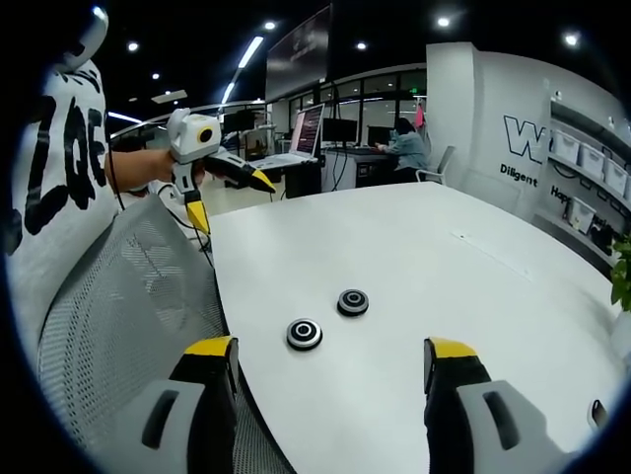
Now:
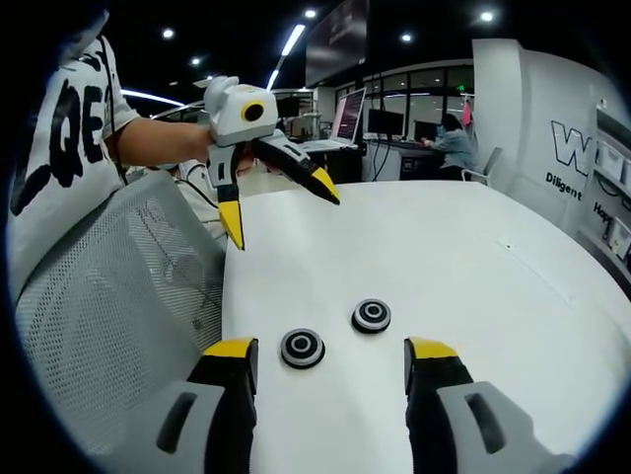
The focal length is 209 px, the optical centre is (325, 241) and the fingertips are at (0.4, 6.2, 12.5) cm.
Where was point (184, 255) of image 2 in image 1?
[173, 272]
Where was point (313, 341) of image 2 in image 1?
[312, 327]
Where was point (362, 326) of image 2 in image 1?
[346, 310]
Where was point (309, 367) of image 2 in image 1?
[311, 348]
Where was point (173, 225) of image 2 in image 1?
[166, 245]
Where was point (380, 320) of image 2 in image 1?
[359, 304]
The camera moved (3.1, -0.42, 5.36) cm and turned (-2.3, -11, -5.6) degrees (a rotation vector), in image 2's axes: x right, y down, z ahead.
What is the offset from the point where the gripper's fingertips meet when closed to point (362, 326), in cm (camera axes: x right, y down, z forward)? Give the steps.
Match in image 1: (346, 310)
Lens distortion: too large to triangulate
Depth by eye ≈ 20.8 cm
Right of the camera ≈ 4.0 cm
Down from the camera ≈ 9.0 cm
From the fingertips = (right, down, depth) - fingertips = (4.0, 9.0, 20.8) - (0.4, 6.2, 12.5) = (3.6, 2.8, 8.3) cm
Between the fingers? no
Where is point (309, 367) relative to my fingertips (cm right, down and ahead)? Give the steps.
Match in image 1: (311, 348)
Lens distortion: significant, but it mostly cancels in the depth
Without the rotation = (311, 348) rotated by (2.3, 11, 5.6) degrees = (341, 338)
Disparity in x = 341 - 309 = 32 px
Pixels from centre = 341 - 325 = 16 px
Depth = (focal length × move right - pixels from centre × move ahead) / disparity = (209 × 3.1 - 16 × 5.36) / 32 = (647.9 - 85.76) / 32 = 562.14 / 32 = 17.6 cm
Right of the camera ≈ -1.5 cm
Down from the camera ≈ 12.1 cm
From the fingertips = (right, down, depth) - fingertips = (-1.5, 12.1, 17.6) - (0.4, 6.2, 12.5) = (-1.9, 5.9, 5.1) cm
Between the fingers? no
